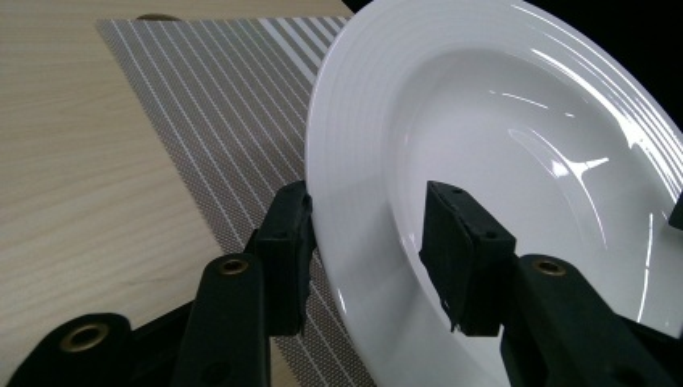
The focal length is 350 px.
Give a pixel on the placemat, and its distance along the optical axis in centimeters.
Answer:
(218, 105), 28.2 centimeters

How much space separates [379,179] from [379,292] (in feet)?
0.10

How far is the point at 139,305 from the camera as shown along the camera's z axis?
181 millimetres

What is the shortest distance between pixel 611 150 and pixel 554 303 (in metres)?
0.16

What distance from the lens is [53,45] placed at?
26.2 cm

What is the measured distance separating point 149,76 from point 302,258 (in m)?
0.27

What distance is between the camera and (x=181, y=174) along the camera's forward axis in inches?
9.19

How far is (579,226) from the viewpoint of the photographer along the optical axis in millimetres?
176

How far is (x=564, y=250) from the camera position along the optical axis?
0.565ft

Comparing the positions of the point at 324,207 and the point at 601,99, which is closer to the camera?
the point at 324,207

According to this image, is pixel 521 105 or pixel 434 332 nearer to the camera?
pixel 434 332

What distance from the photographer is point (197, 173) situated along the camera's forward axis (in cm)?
23.8

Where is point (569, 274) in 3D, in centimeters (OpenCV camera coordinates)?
(4.3, 1.5, 6.5)

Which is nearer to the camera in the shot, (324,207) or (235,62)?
(324,207)

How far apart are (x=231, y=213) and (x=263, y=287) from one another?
17.5 cm

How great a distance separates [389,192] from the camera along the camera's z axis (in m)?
0.10

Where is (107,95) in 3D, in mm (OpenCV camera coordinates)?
(-169, -70, 252)

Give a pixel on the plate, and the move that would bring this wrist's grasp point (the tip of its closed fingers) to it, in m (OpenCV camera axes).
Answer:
[501, 145], offset (0.069, -0.030, 0.059)

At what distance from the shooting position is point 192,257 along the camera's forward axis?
205 mm
